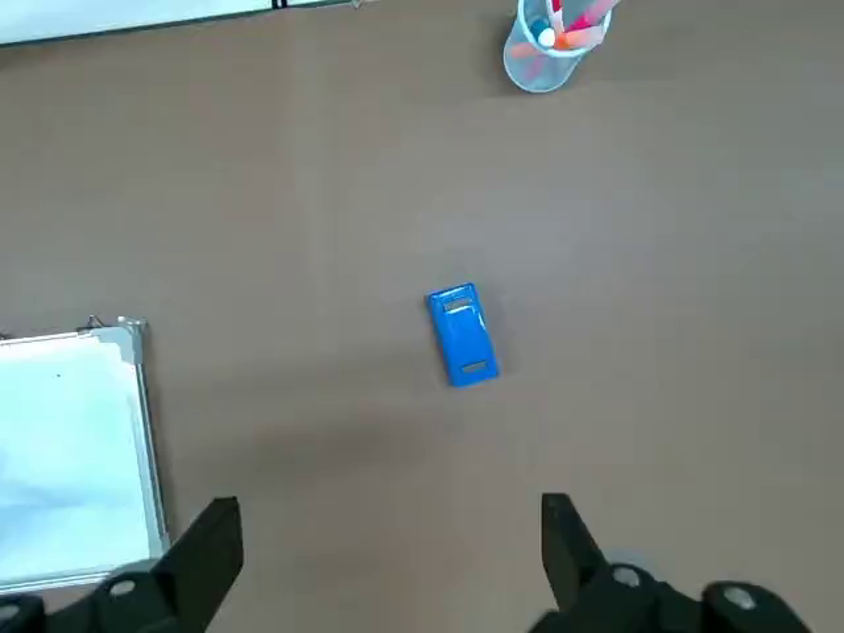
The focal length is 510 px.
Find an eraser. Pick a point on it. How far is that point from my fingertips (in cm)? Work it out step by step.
Where the fingertips would meet: at (395, 497), depth ≈ 15.6 cm
Eraser: at (463, 335), depth ≈ 56.0 cm
Ahead = object depth - fingertip depth = 56.0 - 15.6 = 40.4 cm
Right of the fingertips ≈ 5.2 cm
Down from the fingertips ≈ -3.6 cm
Total distance = sqrt(ahead^2 + right^2 + down^2) = sqrt(40.4^2 + 5.2^2 + (-3.6)^2) = 40.9 cm
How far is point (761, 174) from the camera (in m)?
0.584
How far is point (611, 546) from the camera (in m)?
0.604
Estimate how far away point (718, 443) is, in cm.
59.9
